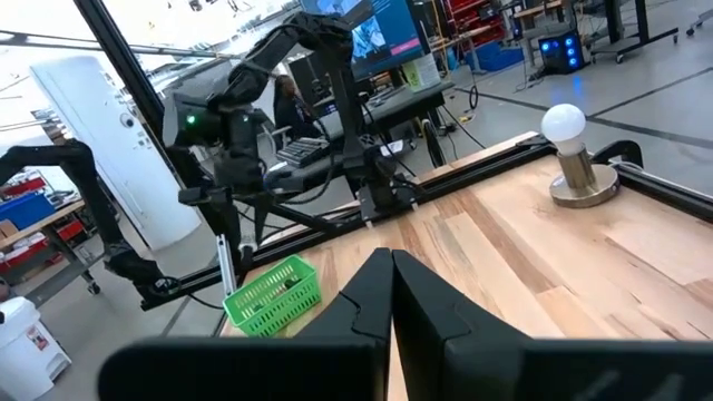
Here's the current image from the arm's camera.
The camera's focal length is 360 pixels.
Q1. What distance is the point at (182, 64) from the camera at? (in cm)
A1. Depth: 479.7 centimeters.

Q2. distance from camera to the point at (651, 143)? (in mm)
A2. 2279 millimeters, roughly.

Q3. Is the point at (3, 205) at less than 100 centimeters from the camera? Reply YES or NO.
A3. NO

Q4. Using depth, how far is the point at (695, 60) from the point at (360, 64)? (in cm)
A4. Close to 349.9 centimeters.

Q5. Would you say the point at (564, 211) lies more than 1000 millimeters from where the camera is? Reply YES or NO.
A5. NO

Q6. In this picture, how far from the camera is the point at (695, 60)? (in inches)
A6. 121.9 inches.

